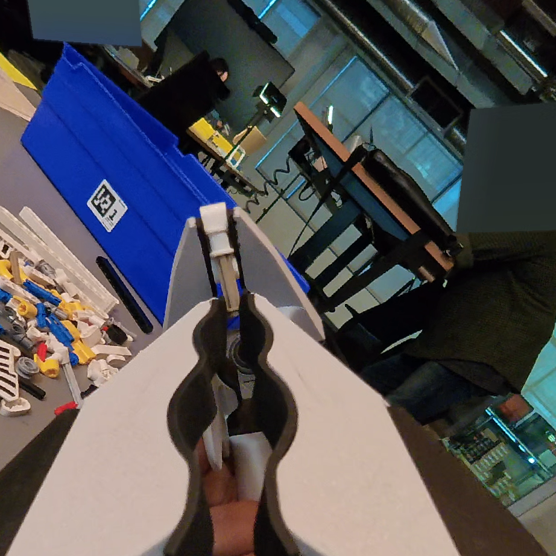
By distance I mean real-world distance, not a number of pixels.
the point at (49, 136)–the point at (246, 347) distance ... 45 centimeters
the point at (9, 338) camera range ... 25 centimeters
farther target (the point at (438, 217), the point at (246, 347)) ... the point at (438, 217)
the point at (9, 338) distance from the point at (438, 217) ... 154 centimeters
camera depth of the point at (522, 84) ... 465 centimeters
the point at (406, 248) camera range ... 167 centimeters
the point at (49, 136) z distance from camera ... 50 centimeters
